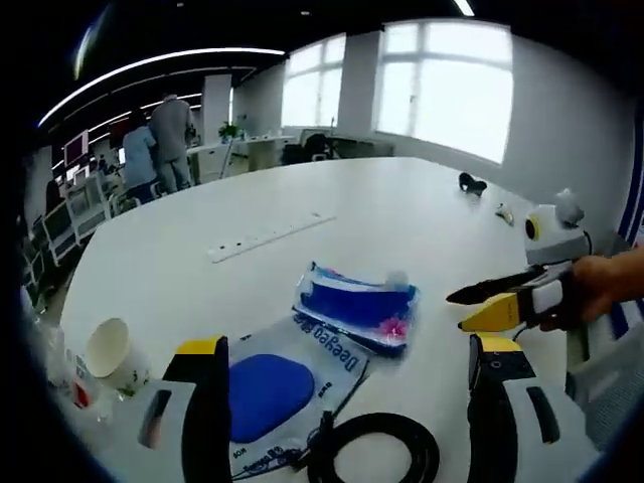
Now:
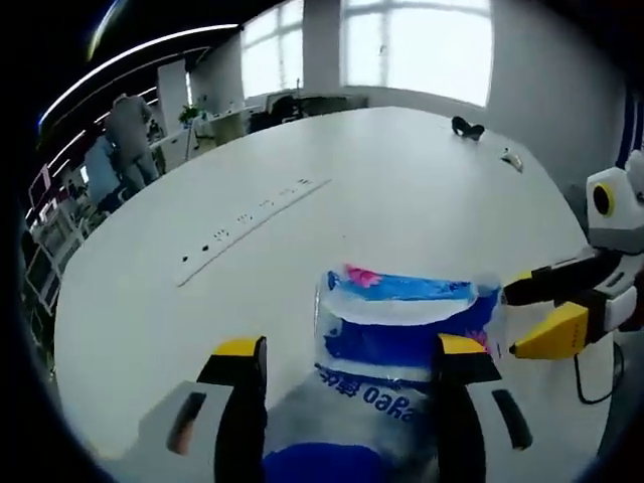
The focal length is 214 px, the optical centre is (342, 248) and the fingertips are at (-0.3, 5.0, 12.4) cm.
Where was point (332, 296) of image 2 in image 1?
[311, 273]
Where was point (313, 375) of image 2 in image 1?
[289, 317]
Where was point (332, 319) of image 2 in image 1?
[309, 283]
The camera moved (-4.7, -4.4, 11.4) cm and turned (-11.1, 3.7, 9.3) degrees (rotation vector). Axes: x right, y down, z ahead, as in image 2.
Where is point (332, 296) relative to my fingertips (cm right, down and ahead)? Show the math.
Match in image 1: (311, 273)
Lens distortion: small
Corrected for the turn = (311, 273) rotated by (11.1, -3.7, -9.3) degrees = (298, 237)
Shift in y = 237 - 296 = -59 px
Pixels from centre = 237 - 248 = -11 px
Depth = (focal length × move down - pixels from centre × move ahead) / shift = (214 × (-4.4) - (-11) × 11.4) / (-59) = (-941.6 - (-125.4)) / (-59) = -816.2 / (-59) = 13.8 cm
Right of the camera = (x - centre x) × depth / focal length = (332 - 342) × 13.8 / 214 = -0.6 cm
Down from the camera = (y - centre y) × depth / focal length = (296 - 248) × 13.8 / 214 = 3.1 cm
From the fingertips = (right, down, depth) - fingertips = (-0.6, 3.1, 13.8) - (-0.3, 5.0, 12.4) = (-0.3, -1.9, 1.4) cm
Between the fingers? no
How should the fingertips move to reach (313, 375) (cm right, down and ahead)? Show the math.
Match in image 1: (289, 317)
Lens distortion: too large to triangulate
Depth ≈ 13.2 cm
Right of the camera ≈ -2.1 cm
Down from the camera ≈ 9.1 cm
From the fingertips = (right, down, depth) - fingertips = (-2.1, 9.1, 13.2) - (-0.3, 5.0, 12.4) = (-1.8, 4.1, 0.8) cm
Between the fingers? no
